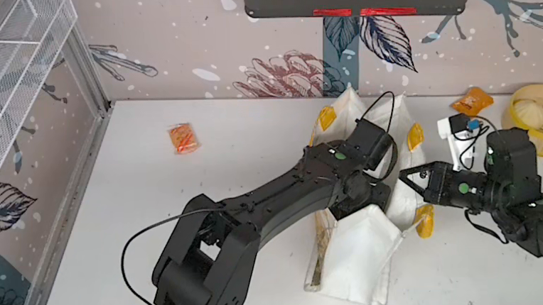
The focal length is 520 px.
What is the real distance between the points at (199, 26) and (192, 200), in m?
0.67
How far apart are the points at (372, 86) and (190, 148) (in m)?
0.46
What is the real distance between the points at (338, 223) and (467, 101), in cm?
58.7
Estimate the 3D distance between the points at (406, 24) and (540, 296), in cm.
62.2
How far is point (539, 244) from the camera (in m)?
0.65
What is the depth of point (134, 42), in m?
1.16
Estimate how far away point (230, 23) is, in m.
1.14
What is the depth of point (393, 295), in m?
0.92
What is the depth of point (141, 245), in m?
0.54
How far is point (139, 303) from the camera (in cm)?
55.5
